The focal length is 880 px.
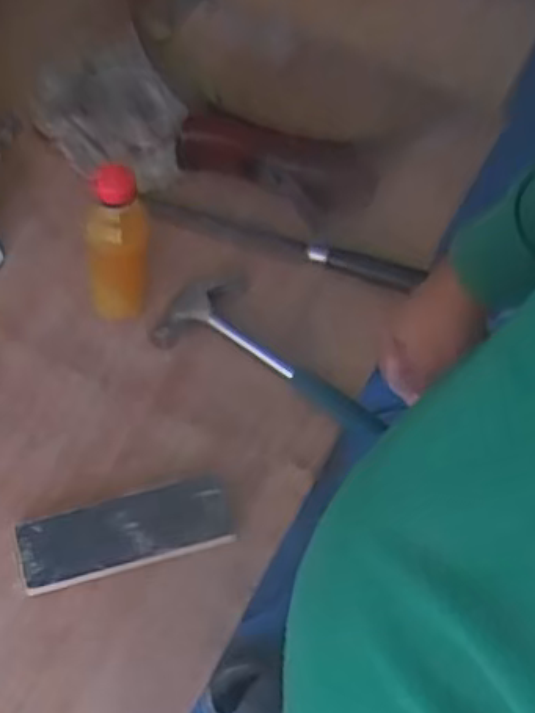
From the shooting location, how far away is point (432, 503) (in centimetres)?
30.4

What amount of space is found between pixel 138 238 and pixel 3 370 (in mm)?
183

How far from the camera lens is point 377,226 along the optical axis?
918mm

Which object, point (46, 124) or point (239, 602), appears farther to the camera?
point (46, 124)

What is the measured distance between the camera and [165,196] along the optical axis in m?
0.91

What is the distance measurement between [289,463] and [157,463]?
11.5 cm

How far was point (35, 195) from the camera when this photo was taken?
0.88 metres

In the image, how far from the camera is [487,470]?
0.940 ft

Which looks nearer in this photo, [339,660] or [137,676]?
[339,660]

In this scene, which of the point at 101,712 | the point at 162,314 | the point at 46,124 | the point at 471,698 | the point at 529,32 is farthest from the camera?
the point at 529,32

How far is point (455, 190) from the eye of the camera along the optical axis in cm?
96.7

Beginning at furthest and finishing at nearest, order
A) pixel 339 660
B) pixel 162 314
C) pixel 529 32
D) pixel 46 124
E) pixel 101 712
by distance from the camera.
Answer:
pixel 529 32
pixel 46 124
pixel 162 314
pixel 101 712
pixel 339 660

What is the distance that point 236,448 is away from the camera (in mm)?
770

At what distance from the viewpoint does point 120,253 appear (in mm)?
728

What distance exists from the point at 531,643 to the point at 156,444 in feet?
1.79

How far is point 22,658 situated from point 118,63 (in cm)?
62.7

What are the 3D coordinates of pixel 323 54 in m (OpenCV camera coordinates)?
(0.057, -0.327, 1.032)

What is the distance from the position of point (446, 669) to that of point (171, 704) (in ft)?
1.49

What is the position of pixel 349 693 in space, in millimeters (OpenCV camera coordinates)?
(29, 121, 311)

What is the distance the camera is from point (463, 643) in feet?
0.87

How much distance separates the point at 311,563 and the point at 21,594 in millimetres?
392

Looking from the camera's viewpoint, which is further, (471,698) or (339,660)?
(339,660)

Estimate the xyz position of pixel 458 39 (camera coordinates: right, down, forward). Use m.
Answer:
(0.204, -0.342, 1.057)
